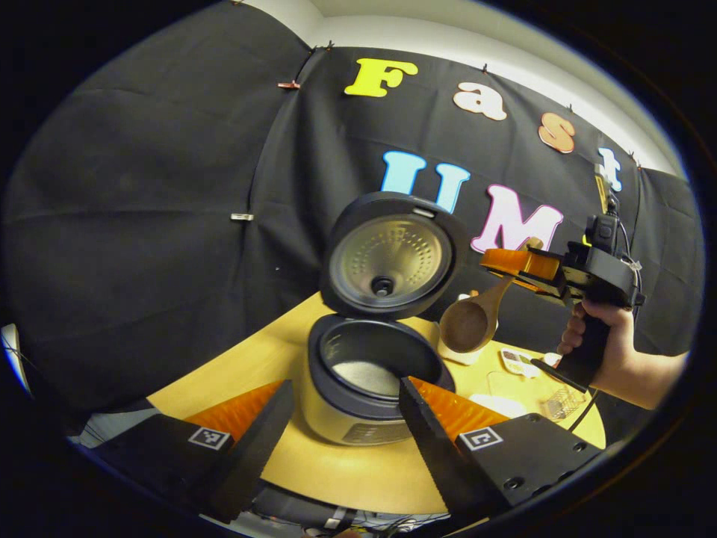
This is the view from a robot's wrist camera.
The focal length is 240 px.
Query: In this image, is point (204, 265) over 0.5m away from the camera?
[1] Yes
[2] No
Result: 1
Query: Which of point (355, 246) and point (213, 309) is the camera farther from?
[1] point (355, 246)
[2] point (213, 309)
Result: 2
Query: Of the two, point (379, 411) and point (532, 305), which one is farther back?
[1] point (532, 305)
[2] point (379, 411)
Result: 1
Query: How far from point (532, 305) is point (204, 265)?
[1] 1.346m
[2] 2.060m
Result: 1
